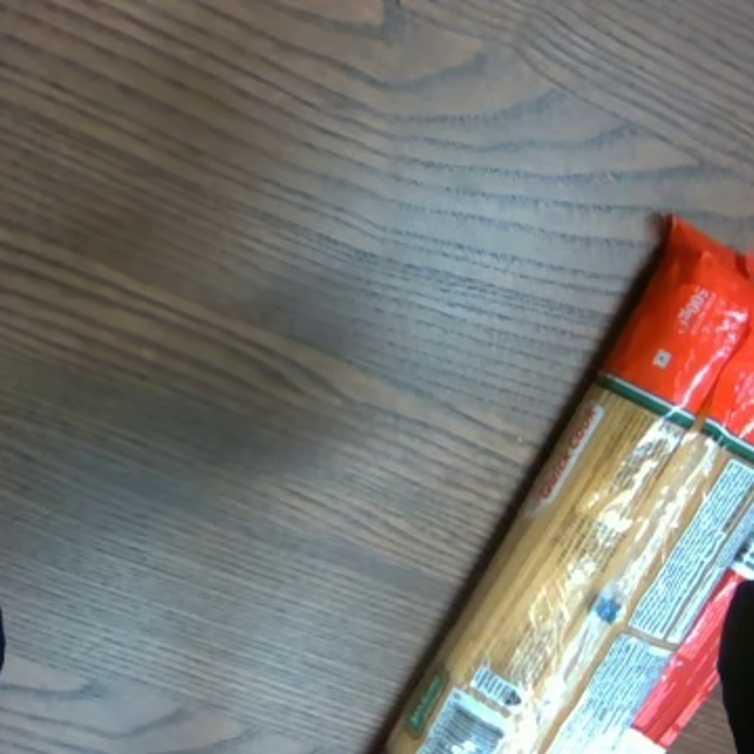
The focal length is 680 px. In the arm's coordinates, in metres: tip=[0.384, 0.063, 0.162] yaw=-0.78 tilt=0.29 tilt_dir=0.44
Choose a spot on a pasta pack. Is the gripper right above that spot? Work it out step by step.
Pasta pack: pixel (685, 438)
Spot straight below the gripper: (303, 384)
Offset right in the image: about 0.139 m
Offset up in the image: about -0.015 m
Image right, in the arm's axes = (cos(yaw), sin(yaw)) = (cos(-0.78), sin(-0.78)) = (0.711, -0.703)
Image up, in the arm's axes = (-sin(yaw), cos(yaw)) = (0.703, 0.711)
Move = offset right * image right + offset up * image up = 0.139 * (0.711, -0.703) + (-0.015) * (0.703, 0.711) = (0.088, -0.108) m
Goal = tip + move = (0.384, 0.063) + (0.088, -0.108) = (0.472, -0.045) m
Distance to move = sqrt(0.088^2 + (-0.108)^2) = 0.139 m
Lined up (within 0.02 m)? 0.139 >= 0.02, so no
